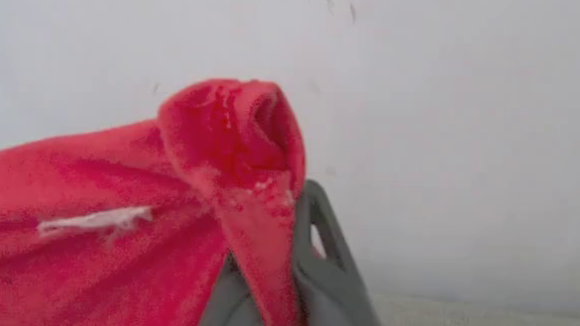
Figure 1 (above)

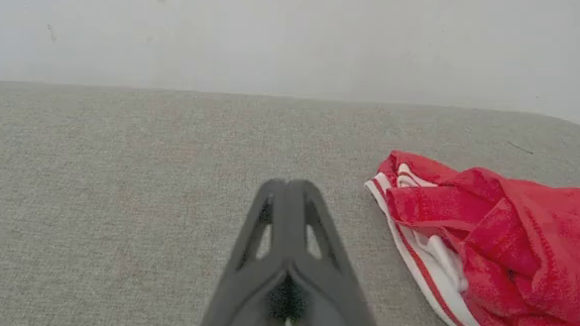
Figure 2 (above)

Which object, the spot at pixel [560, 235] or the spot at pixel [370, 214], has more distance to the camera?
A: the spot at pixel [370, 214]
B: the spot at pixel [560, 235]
A
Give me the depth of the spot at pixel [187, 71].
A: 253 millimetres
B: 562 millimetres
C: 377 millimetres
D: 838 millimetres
B
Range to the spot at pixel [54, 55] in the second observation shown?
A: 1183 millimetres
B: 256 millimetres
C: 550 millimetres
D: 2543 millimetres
C
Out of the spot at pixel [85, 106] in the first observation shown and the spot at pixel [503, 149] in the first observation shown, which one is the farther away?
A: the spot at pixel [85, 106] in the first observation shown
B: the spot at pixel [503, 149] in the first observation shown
A
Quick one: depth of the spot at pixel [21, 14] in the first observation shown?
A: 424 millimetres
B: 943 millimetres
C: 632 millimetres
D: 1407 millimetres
A
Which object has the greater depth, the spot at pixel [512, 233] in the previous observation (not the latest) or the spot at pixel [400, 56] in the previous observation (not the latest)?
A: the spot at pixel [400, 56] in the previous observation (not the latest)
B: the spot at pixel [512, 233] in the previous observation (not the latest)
B
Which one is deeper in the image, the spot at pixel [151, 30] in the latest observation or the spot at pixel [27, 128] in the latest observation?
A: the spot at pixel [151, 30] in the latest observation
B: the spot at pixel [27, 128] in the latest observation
A
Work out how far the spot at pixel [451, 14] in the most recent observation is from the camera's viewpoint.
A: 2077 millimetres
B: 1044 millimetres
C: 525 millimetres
C
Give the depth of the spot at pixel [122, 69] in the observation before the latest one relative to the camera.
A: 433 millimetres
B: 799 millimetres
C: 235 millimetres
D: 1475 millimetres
A
